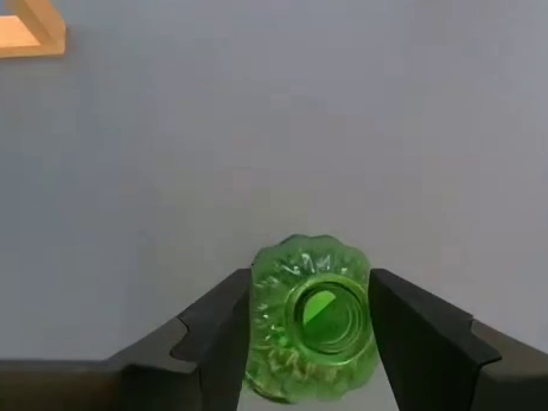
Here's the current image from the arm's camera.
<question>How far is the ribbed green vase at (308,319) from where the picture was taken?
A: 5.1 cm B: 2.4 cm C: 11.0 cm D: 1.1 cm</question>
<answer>C</answer>
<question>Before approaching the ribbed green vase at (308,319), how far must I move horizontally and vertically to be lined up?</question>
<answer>Left 0.0 cm / down 1.0 cm.</answer>
